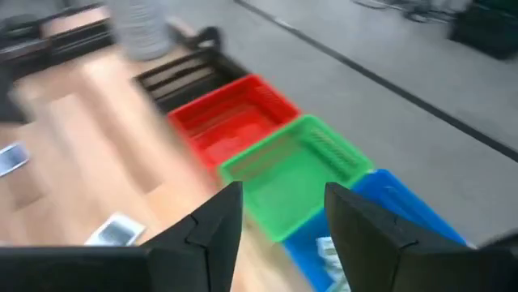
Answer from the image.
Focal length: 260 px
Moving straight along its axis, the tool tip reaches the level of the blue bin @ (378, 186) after 0.185 m.
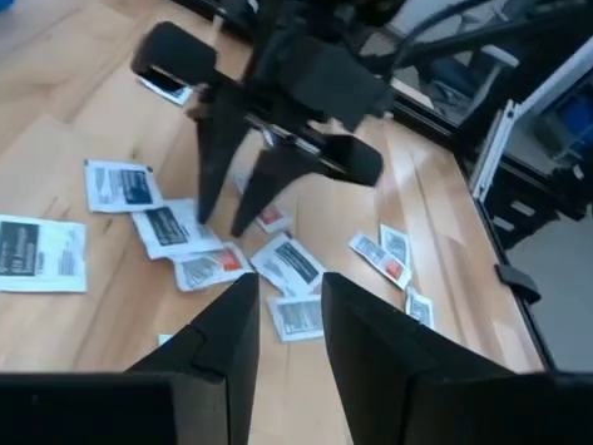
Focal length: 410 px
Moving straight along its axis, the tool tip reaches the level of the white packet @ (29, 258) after 0.110 m.
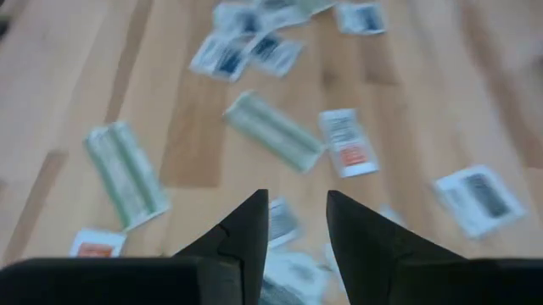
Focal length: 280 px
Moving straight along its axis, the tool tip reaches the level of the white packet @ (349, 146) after 0.129 m.
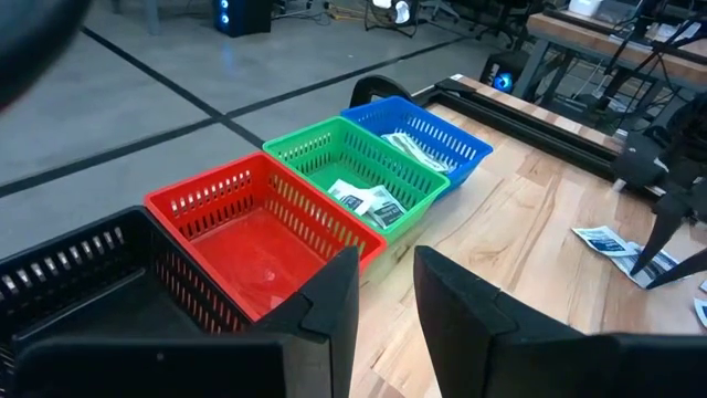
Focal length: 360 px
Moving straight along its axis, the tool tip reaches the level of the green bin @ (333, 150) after 0.318 m.
